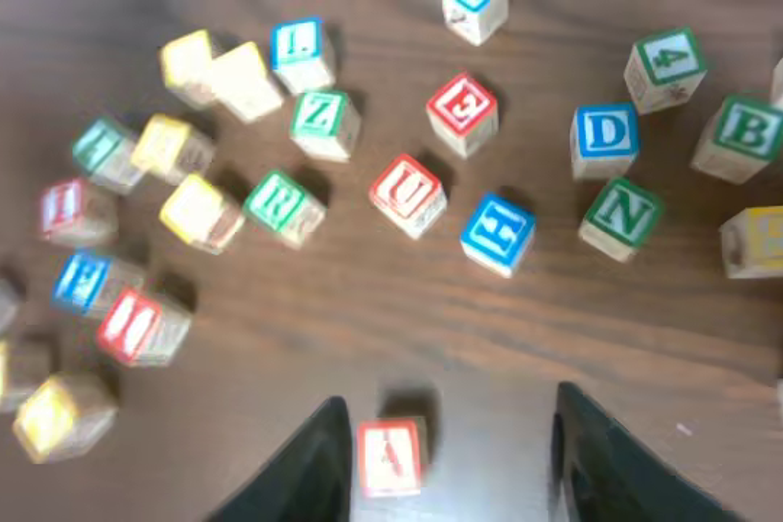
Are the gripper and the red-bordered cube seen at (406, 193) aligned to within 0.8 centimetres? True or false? False.
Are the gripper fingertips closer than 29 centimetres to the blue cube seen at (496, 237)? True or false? True.
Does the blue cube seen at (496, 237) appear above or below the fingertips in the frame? Above.
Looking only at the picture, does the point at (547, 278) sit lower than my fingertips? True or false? False.
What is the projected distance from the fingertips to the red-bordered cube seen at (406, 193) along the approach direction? Approx. 18 centimetres.
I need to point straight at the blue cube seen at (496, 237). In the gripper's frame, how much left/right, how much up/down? Right: 3 centimetres and down: 2 centimetres.
